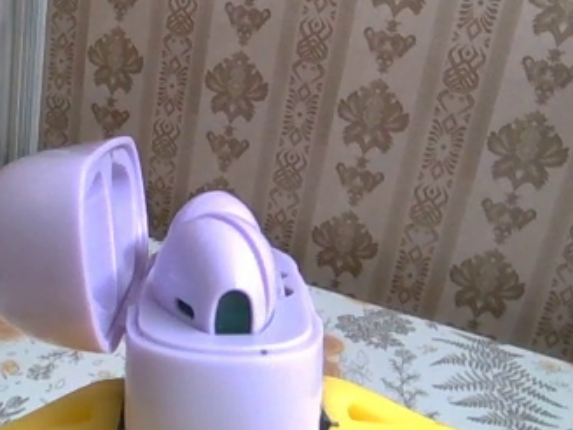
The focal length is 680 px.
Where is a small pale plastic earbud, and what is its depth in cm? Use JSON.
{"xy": [215, 275], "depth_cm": 6.6}
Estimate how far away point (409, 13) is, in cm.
62.1
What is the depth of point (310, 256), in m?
0.719
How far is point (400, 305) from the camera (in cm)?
69.4
